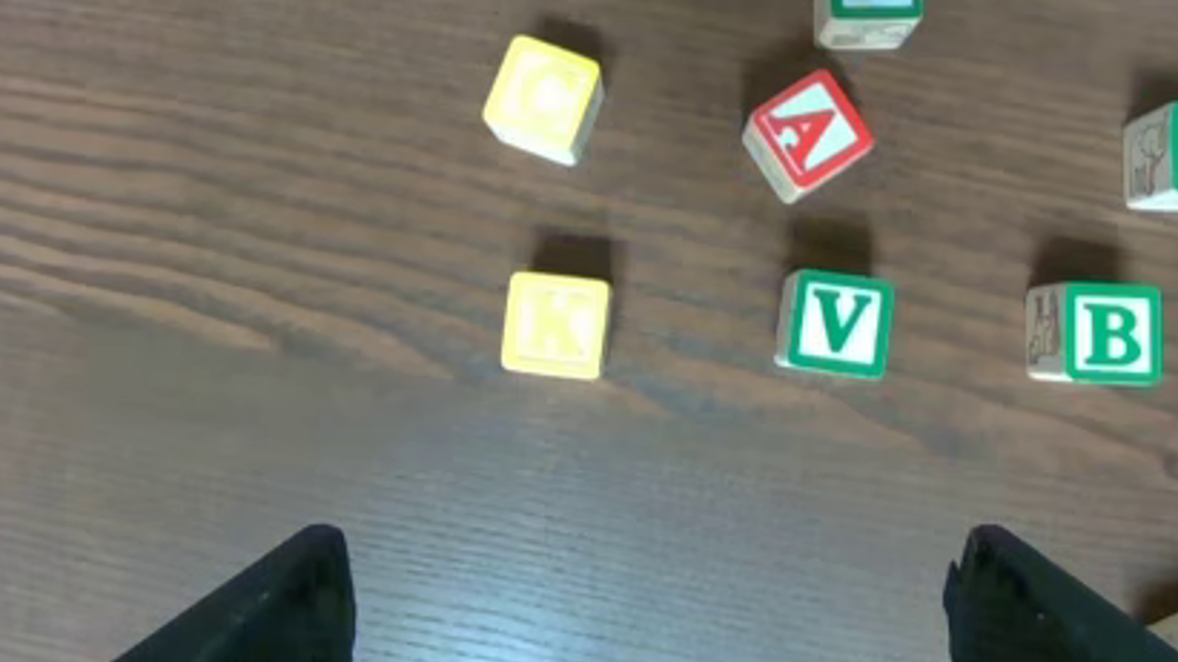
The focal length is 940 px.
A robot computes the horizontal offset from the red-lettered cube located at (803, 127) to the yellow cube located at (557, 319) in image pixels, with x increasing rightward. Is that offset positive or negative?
negative
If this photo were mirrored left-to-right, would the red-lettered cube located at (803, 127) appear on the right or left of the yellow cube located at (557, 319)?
left
